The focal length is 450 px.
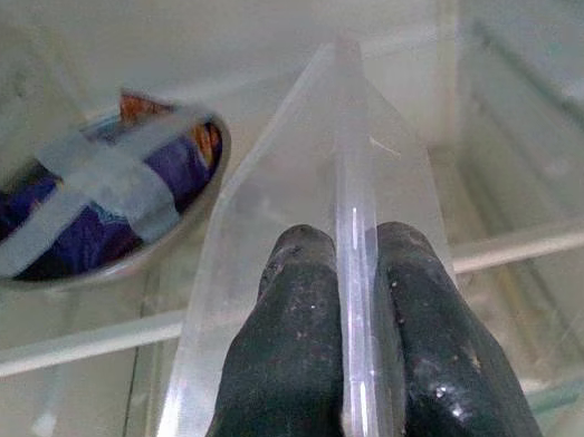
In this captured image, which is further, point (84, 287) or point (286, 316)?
point (84, 287)

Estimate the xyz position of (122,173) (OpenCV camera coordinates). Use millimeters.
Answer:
(-95, -25, 252)

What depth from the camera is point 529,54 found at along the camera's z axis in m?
0.283

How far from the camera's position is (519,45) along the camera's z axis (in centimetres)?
29.2

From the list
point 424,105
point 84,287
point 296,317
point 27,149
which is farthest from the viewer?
point 424,105

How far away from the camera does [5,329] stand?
26.7 cm

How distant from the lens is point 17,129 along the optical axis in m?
0.325

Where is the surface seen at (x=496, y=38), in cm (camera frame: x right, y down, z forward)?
(15.1, -13.4, 32.1)

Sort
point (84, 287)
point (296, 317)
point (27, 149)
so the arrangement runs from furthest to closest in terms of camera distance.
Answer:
point (27, 149)
point (84, 287)
point (296, 317)

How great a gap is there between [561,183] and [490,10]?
137 mm

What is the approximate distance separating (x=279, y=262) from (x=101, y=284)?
191 millimetres

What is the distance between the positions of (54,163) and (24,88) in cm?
11.4

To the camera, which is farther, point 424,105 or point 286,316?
point 424,105

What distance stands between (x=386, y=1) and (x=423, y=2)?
0.030 meters

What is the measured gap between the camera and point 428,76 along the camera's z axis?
39.5 centimetres

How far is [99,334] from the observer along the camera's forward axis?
0.717ft

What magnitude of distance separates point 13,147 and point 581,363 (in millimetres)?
419

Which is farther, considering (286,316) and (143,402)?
(143,402)

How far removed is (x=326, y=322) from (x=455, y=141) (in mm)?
424

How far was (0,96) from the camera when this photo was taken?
1.063 feet

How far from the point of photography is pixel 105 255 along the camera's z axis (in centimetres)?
24.3

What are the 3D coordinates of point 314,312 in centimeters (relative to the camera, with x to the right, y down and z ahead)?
(0.3, 1.3, 6.3)

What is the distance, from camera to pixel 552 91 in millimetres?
269
